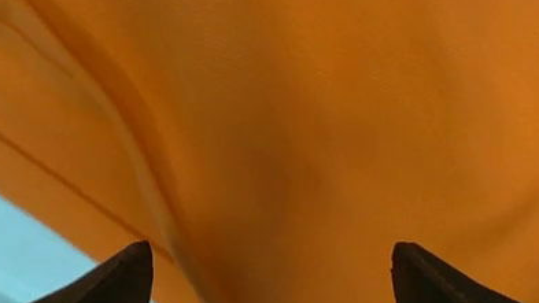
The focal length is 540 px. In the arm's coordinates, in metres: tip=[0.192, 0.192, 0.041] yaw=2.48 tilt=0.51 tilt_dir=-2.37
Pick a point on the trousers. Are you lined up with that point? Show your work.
Trousers: at (380, 87)
Where the gripper would land: (260, 191)
Error right in the picture ≈ 0.042 m
Error up in the picture ≈ 0.038 m
Picture right, in the arm's axes = (cos(yaw), sin(yaw)) = (cos(2.48), sin(2.48)) = (-0.789, 0.614)
Picture up, in the arm's axes = (-sin(yaw), cos(yaw)) = (-0.614, -0.789)
Move = error right * picture right + error up * picture up = 0.042 * (-0.789, 0.614) + 0.038 * (-0.614, -0.789) = (-0.056, -0.004) m
Target = tip + move = (0.192, 0.192) + (-0.056, -0.004) = (0.136, 0.188) m
Length of the move = sqrt((-0.056)^2 + (-0.004)^2) = 0.056 m
Lined up (within 0.02 m)? 0.056 >= 0.02, so no
